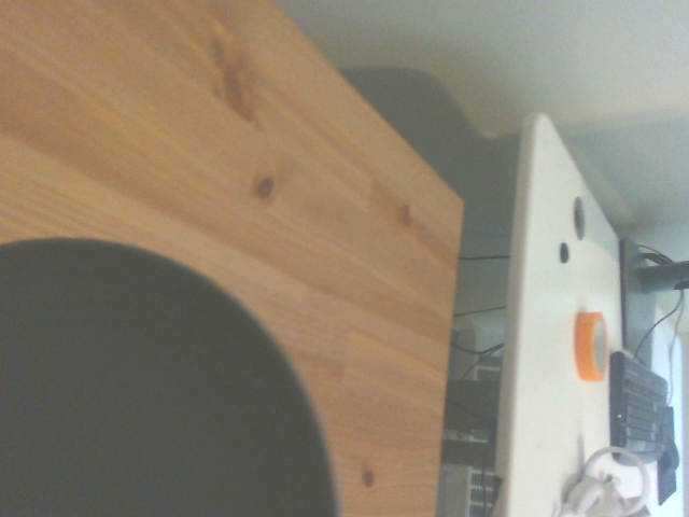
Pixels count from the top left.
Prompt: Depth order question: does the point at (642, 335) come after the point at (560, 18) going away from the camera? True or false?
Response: True

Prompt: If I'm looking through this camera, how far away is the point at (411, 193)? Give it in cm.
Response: 60.6

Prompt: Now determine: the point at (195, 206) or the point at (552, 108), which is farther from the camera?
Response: point at (552, 108)

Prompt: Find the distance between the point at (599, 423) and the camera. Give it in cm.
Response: 105.6

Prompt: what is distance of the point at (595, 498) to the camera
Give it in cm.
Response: 89.3

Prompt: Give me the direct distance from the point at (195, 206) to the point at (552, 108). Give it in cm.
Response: 76.3

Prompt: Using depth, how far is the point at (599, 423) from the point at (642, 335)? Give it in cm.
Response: 33.3

